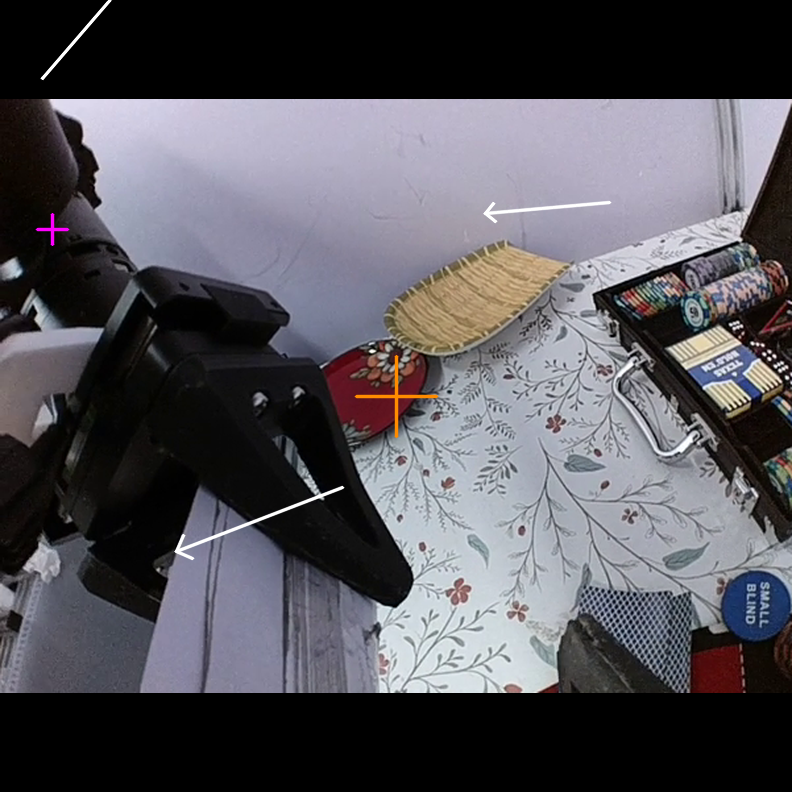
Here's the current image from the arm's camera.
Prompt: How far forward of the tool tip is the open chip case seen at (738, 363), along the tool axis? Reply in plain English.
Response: Projected onto the approach axis, the distance from the fingertips to the open chip case seen at (738, 363) comes to 0.230 m.

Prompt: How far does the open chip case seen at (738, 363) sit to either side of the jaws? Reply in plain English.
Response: The left/right displacement of the open chip case seen at (738, 363) relative to the tool tip is 0.258 m right.

